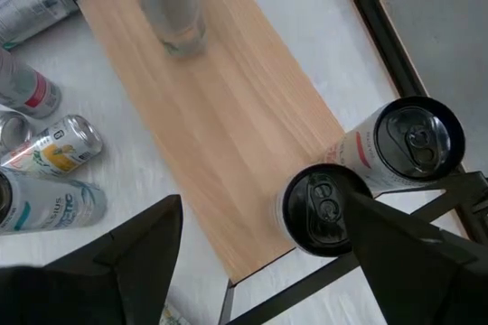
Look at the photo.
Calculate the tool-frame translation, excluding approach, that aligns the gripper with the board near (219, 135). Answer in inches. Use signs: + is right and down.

(-1.1, 1.4)

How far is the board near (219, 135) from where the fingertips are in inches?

9.4

